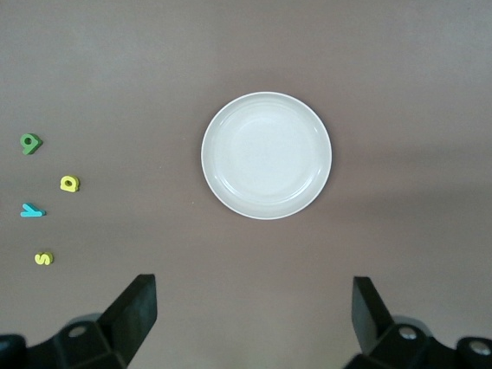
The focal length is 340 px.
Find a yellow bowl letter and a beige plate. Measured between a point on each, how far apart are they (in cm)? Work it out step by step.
Yellow bowl letter: at (69, 183), depth ≈ 54.1 cm
Beige plate: at (266, 154), depth ≈ 52.9 cm
Gap across the image ≈ 32.4 cm
Depth gap = 54.1 − 52.9 = 1.2 cm
Distance = √(gap across the image² + depth gap²) = √(32.4² + 1.2²) = 32.4 cm
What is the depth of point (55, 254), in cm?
56.9
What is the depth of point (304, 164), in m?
0.531
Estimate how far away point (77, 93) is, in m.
0.512
